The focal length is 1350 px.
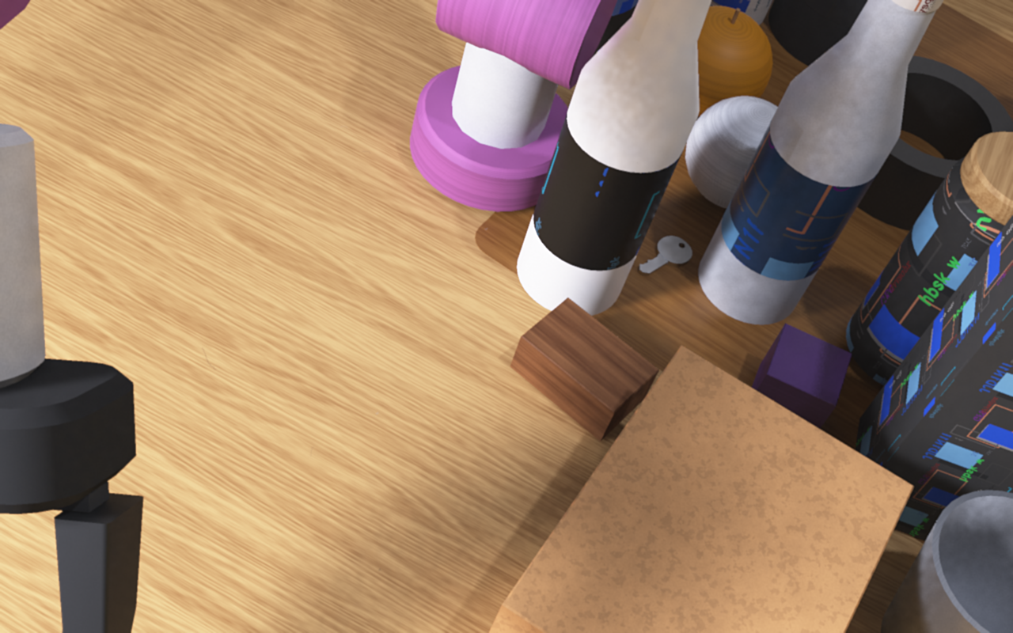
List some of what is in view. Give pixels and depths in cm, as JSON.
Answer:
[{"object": "block", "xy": [802, 374], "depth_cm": 69.1}]

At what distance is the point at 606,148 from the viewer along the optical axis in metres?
0.637

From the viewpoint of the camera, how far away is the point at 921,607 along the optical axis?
23.65 inches

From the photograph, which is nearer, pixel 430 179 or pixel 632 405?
pixel 632 405

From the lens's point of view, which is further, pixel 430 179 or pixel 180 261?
pixel 430 179

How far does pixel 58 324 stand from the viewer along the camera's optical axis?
26.07 inches

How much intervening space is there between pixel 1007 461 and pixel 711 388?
0.473 feet

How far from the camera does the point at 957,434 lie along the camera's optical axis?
0.624 m

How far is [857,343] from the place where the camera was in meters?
0.744

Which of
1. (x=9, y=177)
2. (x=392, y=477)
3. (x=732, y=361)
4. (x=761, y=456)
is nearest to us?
(x=9, y=177)

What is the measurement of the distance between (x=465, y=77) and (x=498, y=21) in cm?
6.1

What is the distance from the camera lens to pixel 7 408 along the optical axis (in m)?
0.353

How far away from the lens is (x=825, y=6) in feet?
2.873

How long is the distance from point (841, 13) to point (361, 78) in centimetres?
31.5

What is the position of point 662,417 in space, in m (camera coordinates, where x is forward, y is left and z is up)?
(0.603, -0.070, -0.045)

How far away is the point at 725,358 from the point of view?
0.738m

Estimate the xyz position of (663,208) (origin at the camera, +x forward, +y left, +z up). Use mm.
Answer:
(799, -93, 64)

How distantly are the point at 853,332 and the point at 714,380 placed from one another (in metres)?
0.161
